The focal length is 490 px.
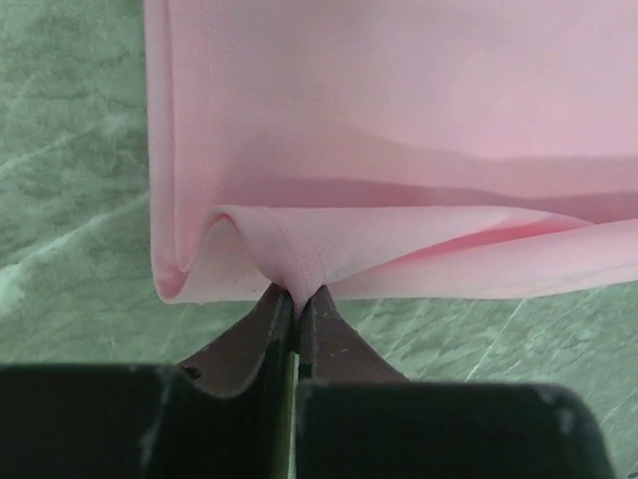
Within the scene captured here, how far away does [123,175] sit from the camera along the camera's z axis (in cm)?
16.2

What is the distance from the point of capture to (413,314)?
257mm

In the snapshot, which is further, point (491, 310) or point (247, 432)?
point (491, 310)

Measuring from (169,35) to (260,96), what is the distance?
0.035 m

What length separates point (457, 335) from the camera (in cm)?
28.3

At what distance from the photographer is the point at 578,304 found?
0.326 metres

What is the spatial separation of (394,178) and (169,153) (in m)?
0.093

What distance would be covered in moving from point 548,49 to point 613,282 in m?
0.176

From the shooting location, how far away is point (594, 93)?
23.8cm

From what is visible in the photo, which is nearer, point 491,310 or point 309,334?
point 309,334

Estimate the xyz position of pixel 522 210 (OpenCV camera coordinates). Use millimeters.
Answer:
(104, -15, 249)

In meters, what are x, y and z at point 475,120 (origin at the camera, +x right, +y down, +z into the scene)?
(0.069, -0.052, 0.213)

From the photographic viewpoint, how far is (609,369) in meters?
0.394

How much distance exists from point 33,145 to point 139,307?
0.070 m

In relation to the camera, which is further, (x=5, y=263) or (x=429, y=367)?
(x=429, y=367)

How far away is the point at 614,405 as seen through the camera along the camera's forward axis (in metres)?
0.431

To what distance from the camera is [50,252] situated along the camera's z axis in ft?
0.536

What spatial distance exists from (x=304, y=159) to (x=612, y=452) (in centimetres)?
48.0

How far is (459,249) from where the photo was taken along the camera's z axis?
23.8 centimetres

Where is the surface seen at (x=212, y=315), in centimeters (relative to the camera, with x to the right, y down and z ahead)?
(-4.4, 3.1, 20.3)

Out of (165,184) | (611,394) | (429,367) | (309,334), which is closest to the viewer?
(309,334)

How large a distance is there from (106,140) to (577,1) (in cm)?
20.2

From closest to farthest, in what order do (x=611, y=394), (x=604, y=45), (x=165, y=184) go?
(x=165, y=184) < (x=604, y=45) < (x=611, y=394)
